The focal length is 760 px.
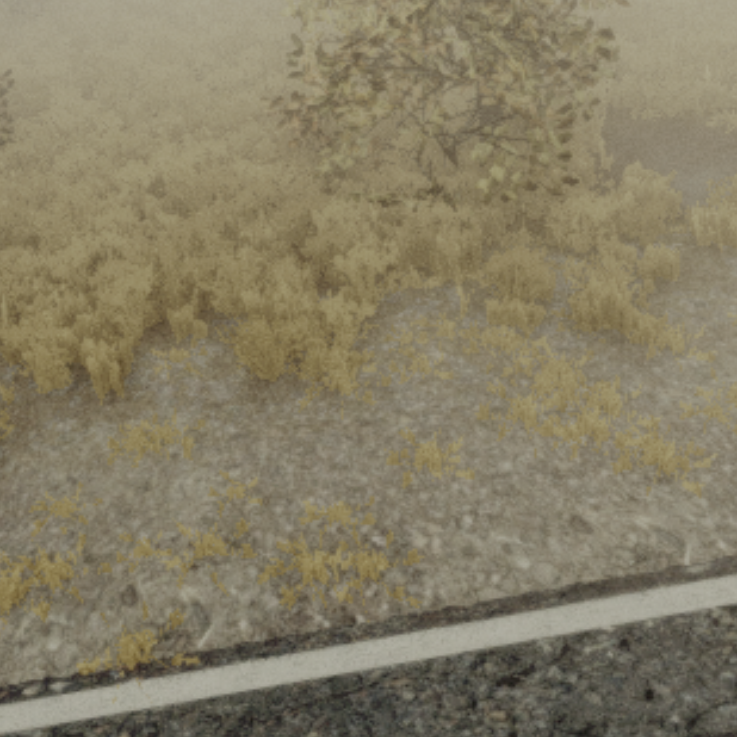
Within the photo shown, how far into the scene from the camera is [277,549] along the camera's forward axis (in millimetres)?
5271

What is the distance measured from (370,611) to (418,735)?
79 centimetres

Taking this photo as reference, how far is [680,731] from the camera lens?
14.1 feet

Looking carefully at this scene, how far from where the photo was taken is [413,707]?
437 cm

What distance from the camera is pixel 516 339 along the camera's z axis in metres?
6.75

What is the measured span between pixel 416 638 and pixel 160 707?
4.74 ft

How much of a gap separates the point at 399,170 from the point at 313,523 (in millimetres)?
4896

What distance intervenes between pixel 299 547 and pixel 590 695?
1.78 meters

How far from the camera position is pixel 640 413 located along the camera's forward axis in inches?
243

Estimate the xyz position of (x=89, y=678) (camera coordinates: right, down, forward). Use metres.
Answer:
(-1.63, 1.74, 4.51)

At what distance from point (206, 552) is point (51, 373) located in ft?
7.95

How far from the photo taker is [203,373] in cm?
662

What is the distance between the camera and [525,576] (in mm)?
5109

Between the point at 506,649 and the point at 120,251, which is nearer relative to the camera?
the point at 506,649

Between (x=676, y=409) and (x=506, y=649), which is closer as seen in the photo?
(x=506, y=649)

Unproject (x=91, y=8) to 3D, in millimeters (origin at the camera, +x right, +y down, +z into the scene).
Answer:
(-6507, -8508, 16157)

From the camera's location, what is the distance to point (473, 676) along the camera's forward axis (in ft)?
14.8

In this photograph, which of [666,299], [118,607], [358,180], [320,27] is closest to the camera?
[118,607]

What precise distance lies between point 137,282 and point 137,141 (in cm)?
385

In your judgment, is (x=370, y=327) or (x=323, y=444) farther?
(x=370, y=327)

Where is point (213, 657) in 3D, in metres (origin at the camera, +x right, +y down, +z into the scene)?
(-0.93, 1.61, 4.62)

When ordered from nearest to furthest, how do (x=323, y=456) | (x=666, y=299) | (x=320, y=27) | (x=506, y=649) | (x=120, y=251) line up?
(x=506, y=649), (x=323, y=456), (x=666, y=299), (x=120, y=251), (x=320, y=27)

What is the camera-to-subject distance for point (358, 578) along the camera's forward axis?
511cm
